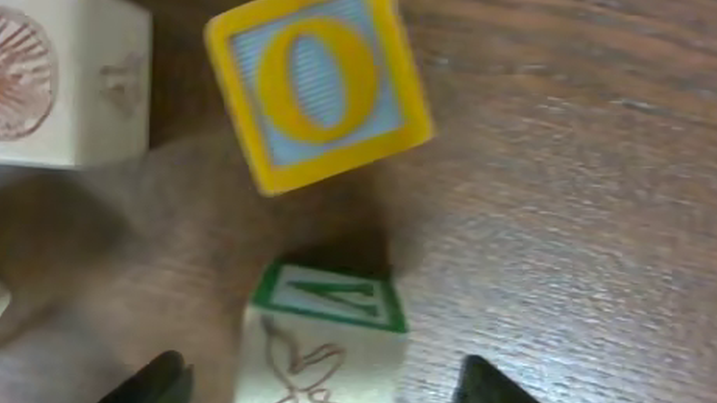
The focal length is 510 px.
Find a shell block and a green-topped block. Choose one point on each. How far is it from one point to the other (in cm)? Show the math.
Shell block: at (22, 67), depth: about 8.3 cm
Green-topped block: at (311, 360), depth: about 8.9 cm
Difference in the image plane: about 7.0 cm
Depth difference = 8.9 - 8.3 = 0.6 cm
Distance = sqrt(difference in the image plane^2 + depth difference^2) = sqrt(7.0^2 + 0.6^2) = 7.0 cm
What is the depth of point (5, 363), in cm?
12.6
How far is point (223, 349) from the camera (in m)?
0.12
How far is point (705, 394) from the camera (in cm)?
12.0
